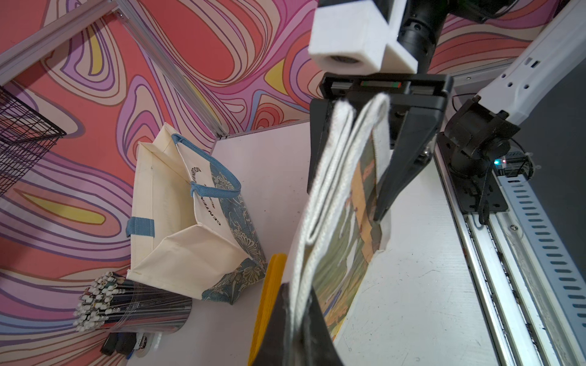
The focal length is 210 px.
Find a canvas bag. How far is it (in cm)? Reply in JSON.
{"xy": [196, 250], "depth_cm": 32.2}
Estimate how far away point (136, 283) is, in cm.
38.9
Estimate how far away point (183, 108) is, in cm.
72.6
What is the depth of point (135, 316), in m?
0.374
